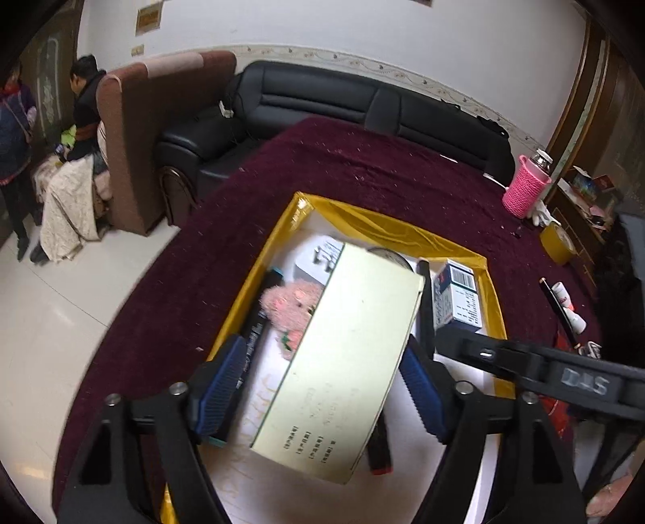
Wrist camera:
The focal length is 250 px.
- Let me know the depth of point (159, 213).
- ~1197 millimetres
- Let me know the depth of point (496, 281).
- ~287 millimetres
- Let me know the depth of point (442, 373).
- ~81 millimetres
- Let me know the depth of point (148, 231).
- ~1156 millimetres
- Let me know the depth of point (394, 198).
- ~357 millimetres
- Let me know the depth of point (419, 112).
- ~1130 millimetres
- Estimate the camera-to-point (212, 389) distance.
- ~74 millimetres
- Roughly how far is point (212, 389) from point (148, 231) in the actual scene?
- ~1465 millimetres
